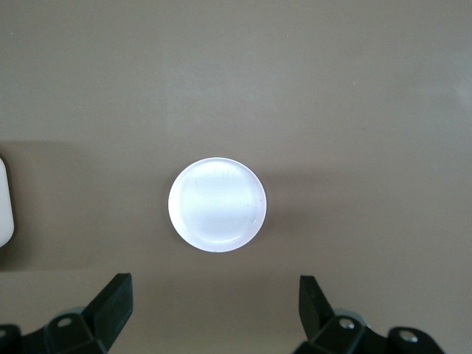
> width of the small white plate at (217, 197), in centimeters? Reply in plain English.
In reality, the small white plate at (217, 197) is 18.4 cm wide.
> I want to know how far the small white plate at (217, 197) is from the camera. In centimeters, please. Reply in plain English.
The estimated depth of the small white plate at (217, 197) from the camera is 55.2 cm.
